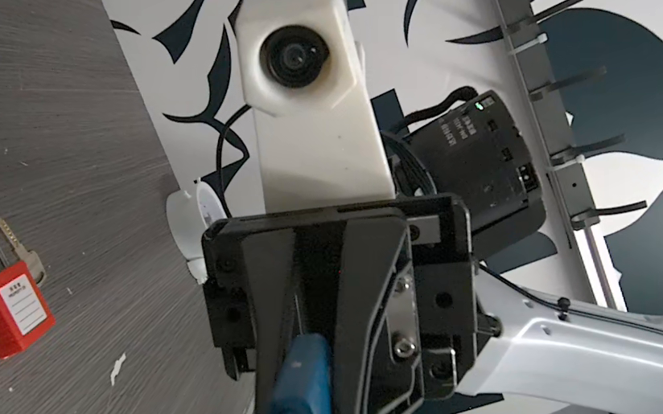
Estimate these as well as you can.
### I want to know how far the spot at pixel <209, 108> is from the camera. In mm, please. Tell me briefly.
Looks like 725 mm.

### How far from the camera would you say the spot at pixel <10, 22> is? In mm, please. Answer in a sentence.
That's 441 mm.

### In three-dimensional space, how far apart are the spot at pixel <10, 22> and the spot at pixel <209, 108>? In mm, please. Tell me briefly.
About 305 mm, straight-line.

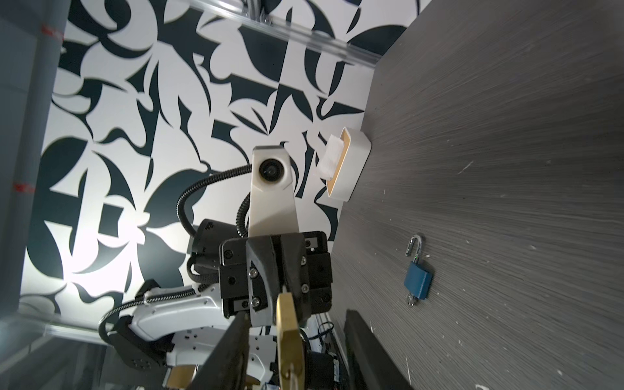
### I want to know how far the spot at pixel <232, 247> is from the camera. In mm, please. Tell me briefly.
Looks like 185 mm.

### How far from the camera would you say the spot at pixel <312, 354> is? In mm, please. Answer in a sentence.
That's 67 mm.

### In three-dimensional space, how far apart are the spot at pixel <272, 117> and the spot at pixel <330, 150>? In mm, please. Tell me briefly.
About 229 mm, straight-line.

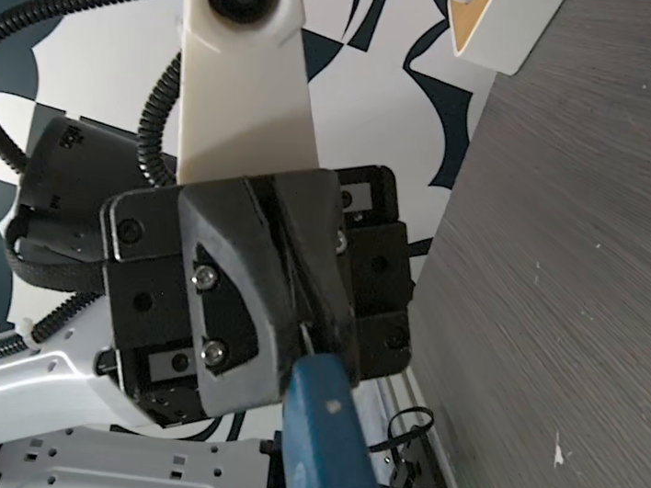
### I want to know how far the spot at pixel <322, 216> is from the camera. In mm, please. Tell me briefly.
Looks like 173 mm.

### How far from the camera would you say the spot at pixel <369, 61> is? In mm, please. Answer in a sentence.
That's 689 mm.

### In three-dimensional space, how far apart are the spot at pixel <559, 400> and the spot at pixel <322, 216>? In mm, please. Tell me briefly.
About 300 mm, straight-line.

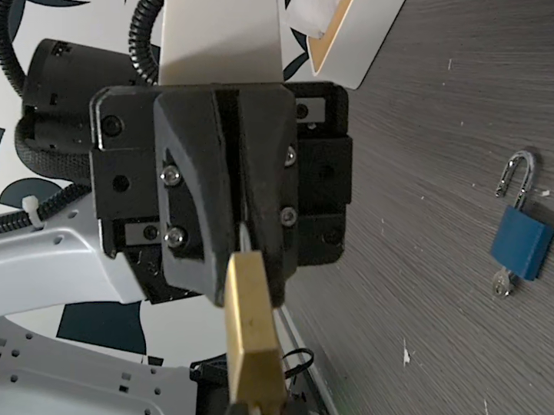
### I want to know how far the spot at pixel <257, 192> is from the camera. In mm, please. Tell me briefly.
Looks like 138 mm.

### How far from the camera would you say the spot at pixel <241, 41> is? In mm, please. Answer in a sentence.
That's 185 mm.

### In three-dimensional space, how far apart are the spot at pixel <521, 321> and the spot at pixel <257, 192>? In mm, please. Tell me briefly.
About 265 mm, straight-line.

